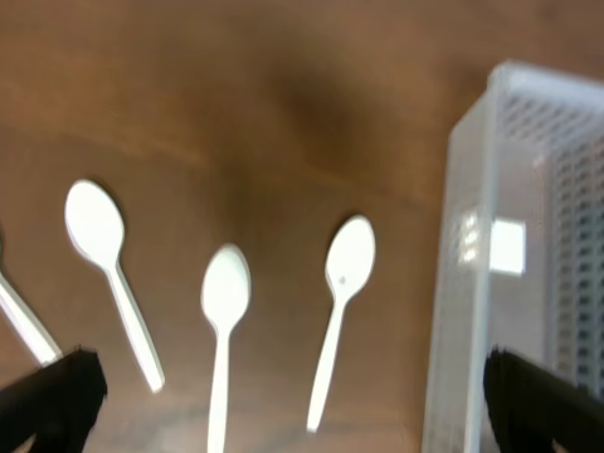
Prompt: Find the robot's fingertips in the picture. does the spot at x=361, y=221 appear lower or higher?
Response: Higher

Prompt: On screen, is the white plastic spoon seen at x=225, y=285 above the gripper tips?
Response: Yes

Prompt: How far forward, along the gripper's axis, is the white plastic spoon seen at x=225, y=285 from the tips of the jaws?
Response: 0.204 m

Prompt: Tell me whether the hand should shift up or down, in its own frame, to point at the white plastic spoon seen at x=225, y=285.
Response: Down

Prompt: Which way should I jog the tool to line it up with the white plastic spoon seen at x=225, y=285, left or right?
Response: Left

